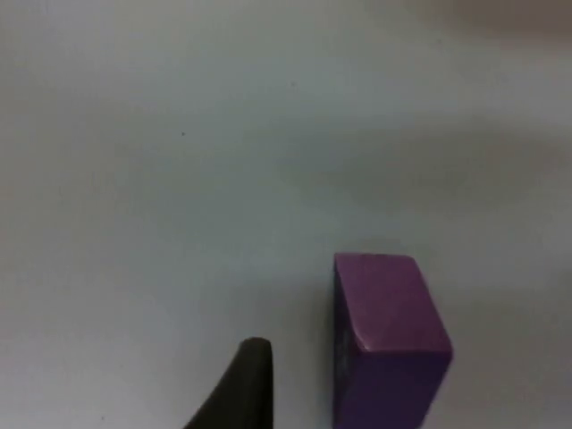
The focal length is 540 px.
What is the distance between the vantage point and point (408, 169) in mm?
197

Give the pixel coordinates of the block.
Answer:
(389, 332)

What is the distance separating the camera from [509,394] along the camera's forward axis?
193mm

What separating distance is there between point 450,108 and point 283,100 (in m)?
0.06

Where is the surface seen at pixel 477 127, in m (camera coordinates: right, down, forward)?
(0.072, -0.038, 0.204)

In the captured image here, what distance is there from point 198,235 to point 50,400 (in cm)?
6.7

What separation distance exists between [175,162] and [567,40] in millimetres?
160

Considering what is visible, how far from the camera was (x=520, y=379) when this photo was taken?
194mm

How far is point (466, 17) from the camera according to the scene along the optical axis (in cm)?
20.7

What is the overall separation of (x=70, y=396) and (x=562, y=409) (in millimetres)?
168

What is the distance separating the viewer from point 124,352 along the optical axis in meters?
0.17

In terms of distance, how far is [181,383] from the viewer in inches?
6.87

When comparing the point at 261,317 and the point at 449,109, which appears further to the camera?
the point at 449,109

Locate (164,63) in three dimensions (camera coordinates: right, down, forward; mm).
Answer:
(-41, -57, 187)

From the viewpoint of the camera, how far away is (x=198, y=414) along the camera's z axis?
8.2 centimetres

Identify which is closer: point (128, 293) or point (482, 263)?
point (128, 293)

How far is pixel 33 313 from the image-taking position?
6.70 inches
